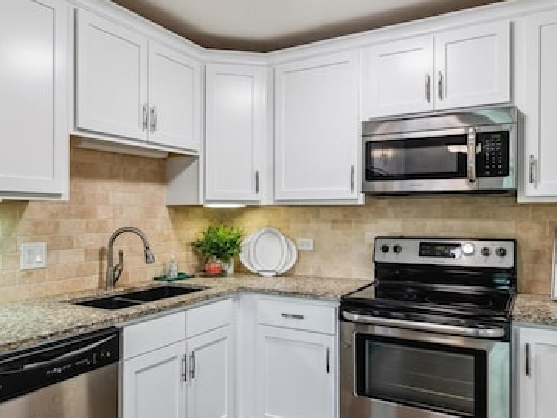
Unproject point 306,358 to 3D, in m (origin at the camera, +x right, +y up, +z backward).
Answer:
(0.15, -0.83, -2.53)

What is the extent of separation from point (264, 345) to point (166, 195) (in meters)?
1.18

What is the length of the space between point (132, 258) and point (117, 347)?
962 mm

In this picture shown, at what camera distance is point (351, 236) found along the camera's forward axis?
304 cm

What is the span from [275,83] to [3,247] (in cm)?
182

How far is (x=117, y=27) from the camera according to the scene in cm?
230

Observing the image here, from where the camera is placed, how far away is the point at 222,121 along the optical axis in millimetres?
2938

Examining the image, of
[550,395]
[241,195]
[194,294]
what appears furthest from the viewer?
[241,195]

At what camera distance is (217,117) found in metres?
2.93

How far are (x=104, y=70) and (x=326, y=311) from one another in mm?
1664

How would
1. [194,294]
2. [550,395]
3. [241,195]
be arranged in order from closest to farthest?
[550,395]
[194,294]
[241,195]

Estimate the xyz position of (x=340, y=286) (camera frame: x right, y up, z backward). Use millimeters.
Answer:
(363, -462, -2716)

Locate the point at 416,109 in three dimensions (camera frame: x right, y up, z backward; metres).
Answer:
(0.74, 0.53, -2.53)

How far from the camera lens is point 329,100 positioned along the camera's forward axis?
9.16ft

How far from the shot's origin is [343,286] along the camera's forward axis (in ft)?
8.93

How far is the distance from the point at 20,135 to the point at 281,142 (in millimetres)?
1533

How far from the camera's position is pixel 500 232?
262 centimetres

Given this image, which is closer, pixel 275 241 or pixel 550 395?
pixel 550 395

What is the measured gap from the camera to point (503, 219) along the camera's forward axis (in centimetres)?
262

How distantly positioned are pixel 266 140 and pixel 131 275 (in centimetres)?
120

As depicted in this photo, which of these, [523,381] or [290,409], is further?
[290,409]

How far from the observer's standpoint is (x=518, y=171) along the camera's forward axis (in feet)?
7.56
